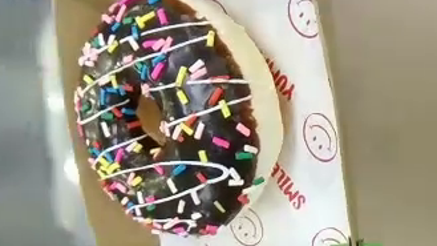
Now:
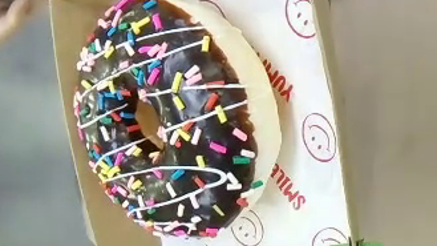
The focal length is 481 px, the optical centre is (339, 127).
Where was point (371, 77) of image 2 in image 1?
[353, 69]
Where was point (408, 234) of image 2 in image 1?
[385, 232]
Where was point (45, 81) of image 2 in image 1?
[28, 62]
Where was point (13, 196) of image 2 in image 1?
out of view
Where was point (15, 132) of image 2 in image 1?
out of view
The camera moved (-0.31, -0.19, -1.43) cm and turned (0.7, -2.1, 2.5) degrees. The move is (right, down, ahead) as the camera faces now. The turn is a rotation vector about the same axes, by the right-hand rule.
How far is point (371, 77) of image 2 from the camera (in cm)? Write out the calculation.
Same point in image 1: (353, 69)
Lens distortion: small
With the camera's turn undone = (353, 69) rotated by (-0.7, 2.1, -2.5) degrees = (368, 74)
Parallax in x = 368 - 371 = -3 px, too small to triangulate
Depth by eye ≈ 48.0 cm
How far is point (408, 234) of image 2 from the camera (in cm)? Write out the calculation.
Same point in image 1: (385, 232)
Lens distortion: small
With the camera's turn undone = (385, 232) rotated by (-0.7, 2.1, -2.5) degrees = (408, 236)
Parallax in y = 236 - 234 = 2 px, too small to triangulate
Depth by eye ≈ 50.1 cm
